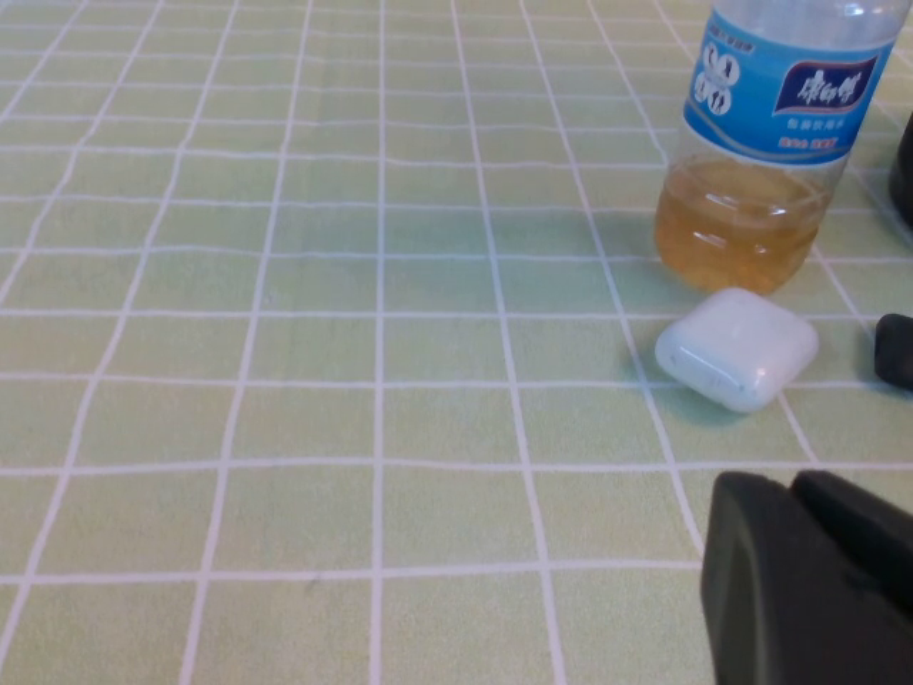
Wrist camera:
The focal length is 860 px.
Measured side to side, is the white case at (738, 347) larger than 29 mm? yep
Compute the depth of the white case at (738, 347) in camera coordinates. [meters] 0.293 m
